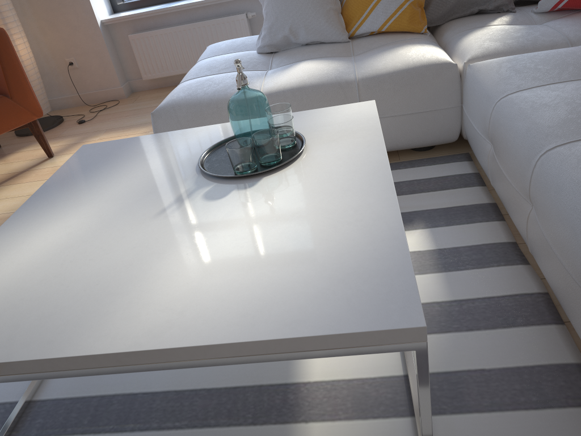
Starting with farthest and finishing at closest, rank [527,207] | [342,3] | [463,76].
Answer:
[342,3]
[463,76]
[527,207]

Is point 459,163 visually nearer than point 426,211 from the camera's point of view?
No

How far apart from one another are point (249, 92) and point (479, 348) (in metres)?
0.95

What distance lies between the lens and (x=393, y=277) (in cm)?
92

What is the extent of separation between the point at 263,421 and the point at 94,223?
2.18 ft

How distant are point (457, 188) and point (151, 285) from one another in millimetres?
1341

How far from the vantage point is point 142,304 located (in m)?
0.99

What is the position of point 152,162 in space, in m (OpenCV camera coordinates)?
(-0.44, -0.18, 1.62)

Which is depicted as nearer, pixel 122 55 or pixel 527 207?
pixel 527 207

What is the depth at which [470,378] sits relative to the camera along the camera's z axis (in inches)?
48.0

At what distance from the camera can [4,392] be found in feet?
4.82

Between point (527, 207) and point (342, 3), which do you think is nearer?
point (527, 207)

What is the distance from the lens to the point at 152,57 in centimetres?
396

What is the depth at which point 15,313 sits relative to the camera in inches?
41.1

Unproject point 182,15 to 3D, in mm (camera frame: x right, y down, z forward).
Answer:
(-834, -1564, 3880)

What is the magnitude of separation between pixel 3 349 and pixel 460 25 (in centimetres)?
231

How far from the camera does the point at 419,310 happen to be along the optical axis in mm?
836

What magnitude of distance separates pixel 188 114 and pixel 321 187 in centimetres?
114

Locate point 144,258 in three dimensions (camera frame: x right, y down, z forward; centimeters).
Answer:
(-33, 9, 113)

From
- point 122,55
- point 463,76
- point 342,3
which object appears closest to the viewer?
point 463,76

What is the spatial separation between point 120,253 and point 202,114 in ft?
3.80

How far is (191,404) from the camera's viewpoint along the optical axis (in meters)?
1.31

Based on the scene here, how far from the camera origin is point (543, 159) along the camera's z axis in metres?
1.30
